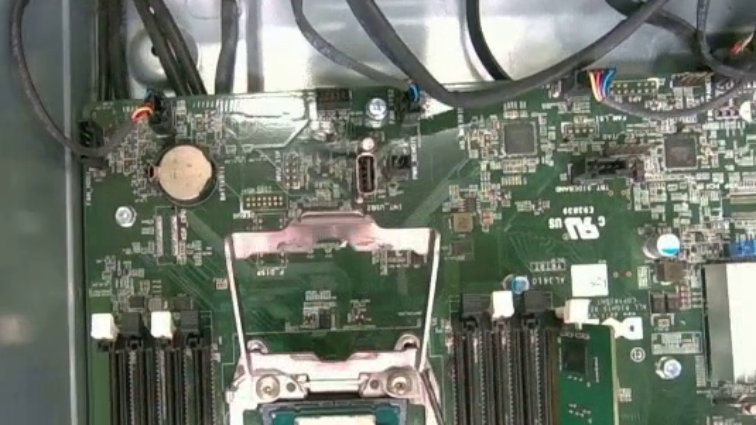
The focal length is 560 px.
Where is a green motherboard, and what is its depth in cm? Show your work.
Position in the image: (508, 254)
Edge pixels: (92, 338), (710, 338)
Size in the image = 710 - 92 = 618 px
Actual size ≈ 21.8 cm
Distance = focal length * actual size / size in the image = 560 * 21.8 / 618 = 19.8 cm
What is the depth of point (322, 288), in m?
0.20
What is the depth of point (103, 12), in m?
0.23
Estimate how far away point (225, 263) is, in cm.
20.5
